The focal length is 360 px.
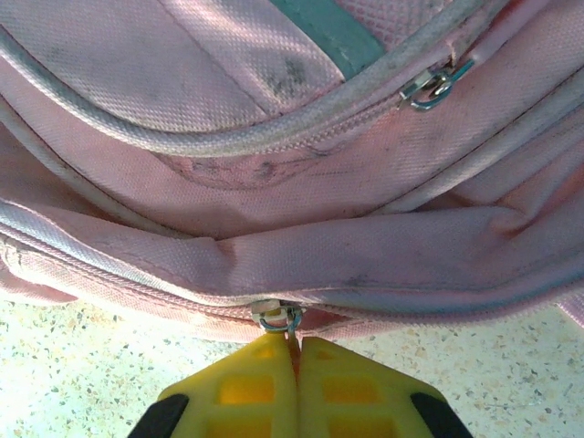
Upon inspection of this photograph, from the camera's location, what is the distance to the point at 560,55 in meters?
0.084

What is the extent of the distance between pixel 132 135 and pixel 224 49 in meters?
0.027

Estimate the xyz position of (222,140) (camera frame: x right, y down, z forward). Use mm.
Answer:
(-15, -18, 78)

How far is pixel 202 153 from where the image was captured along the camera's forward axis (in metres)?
0.079

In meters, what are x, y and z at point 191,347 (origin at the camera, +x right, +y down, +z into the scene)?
(-0.050, 0.060, 0.172)

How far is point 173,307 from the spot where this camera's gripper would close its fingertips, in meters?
0.037

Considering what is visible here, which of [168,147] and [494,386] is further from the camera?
[494,386]

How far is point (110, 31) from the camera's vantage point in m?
0.075

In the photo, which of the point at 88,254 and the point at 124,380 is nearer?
the point at 88,254

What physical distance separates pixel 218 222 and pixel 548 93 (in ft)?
0.306

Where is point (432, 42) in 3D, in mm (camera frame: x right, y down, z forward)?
(28, -37, 72)

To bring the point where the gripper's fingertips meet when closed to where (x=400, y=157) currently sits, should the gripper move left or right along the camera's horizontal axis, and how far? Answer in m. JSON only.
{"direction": "right", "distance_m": 0.027}

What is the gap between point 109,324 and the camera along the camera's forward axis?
0.594ft

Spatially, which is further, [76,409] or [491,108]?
[76,409]

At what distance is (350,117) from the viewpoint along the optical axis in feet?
0.261

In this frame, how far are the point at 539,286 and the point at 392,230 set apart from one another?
38 mm

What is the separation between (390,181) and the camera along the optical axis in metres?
0.098

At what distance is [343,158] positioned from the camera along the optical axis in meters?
0.097

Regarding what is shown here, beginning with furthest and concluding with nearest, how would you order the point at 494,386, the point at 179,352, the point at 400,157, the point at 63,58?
the point at 179,352 > the point at 494,386 > the point at 400,157 > the point at 63,58

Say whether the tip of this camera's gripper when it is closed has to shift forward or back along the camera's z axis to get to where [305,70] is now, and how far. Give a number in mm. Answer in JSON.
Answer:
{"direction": "back", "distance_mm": 20}

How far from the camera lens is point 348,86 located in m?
0.073

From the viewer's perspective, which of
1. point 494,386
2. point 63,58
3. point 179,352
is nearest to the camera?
point 63,58

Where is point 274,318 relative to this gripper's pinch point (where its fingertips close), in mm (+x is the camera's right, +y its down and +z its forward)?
(-6, -9, 0)

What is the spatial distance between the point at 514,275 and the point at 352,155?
52 millimetres

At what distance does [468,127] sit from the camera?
9.1 cm
